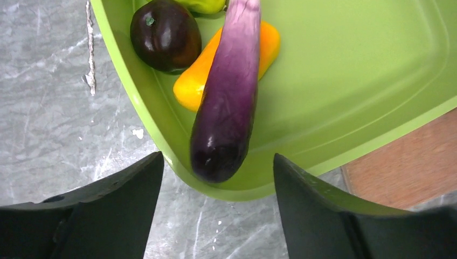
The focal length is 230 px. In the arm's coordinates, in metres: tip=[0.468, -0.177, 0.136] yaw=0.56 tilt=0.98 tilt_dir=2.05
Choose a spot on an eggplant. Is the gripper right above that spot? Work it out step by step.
Eggplant: pixel (165, 37)
Where the gripper would land: (218, 158)
Gap right in the picture ≈ -0.042 m
Gap up in the picture ≈ 0.100 m
Picture right, in the arm's axes = (cos(yaw), sin(yaw)) = (cos(0.56), sin(0.56)) = (0.847, 0.531)
Picture up, in the arm's axes = (-sin(yaw), cos(yaw)) = (-0.531, 0.847)
Move = gap right × picture right + gap up × picture up = -0.042 × (0.847, 0.531) + 0.100 × (-0.531, 0.847) = (-0.089, 0.062) m
New position = tip + move = (0.468, -0.177) + (-0.089, 0.062) = (0.379, -0.115) m
Distance to move = √((-0.089)² + 0.062²) = 0.108 m
Lined up (within 0.02 m)? 0.108 ≥ 0.02, so no
